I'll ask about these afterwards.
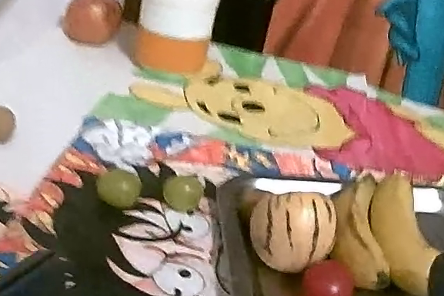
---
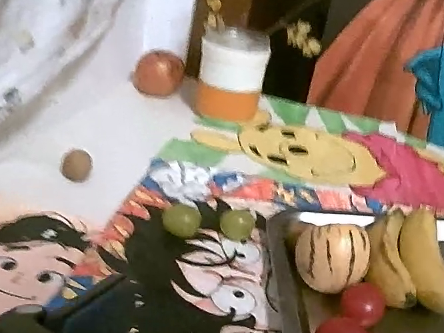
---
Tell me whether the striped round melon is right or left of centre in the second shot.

right

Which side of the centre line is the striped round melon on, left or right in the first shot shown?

right

